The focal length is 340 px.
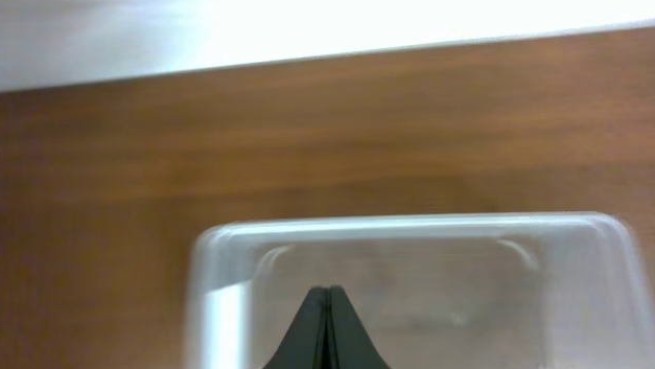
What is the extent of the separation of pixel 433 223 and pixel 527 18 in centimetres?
23.5

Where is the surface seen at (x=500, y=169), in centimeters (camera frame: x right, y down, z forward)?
(18.3, -1.5, 35.5)

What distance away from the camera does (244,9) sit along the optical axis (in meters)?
0.336

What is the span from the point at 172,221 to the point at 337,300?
0.350 meters

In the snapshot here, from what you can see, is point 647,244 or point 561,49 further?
point 561,49

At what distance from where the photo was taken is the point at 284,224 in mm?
369

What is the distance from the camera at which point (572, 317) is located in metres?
0.323

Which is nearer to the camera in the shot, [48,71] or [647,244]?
[647,244]

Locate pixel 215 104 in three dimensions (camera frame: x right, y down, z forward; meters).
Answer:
(-0.133, -0.096, 0.405)

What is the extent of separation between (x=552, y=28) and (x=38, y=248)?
63.5 cm

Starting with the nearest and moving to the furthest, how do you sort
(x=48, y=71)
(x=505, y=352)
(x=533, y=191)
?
(x=505, y=352) → (x=533, y=191) → (x=48, y=71)

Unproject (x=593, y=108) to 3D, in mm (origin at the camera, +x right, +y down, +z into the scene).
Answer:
(285, -82, 356)

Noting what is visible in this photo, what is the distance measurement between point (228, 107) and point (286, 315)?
0.244 metres

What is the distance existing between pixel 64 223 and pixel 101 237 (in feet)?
0.175

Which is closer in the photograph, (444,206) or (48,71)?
(444,206)

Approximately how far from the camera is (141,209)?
0.390 m

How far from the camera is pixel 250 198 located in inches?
14.92

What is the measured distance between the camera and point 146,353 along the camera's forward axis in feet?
1.180

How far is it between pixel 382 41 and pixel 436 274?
258mm

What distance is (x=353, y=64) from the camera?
1.296ft

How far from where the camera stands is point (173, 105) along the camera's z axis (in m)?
0.411

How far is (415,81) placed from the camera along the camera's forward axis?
0.384 m

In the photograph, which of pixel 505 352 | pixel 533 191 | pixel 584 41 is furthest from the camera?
pixel 584 41
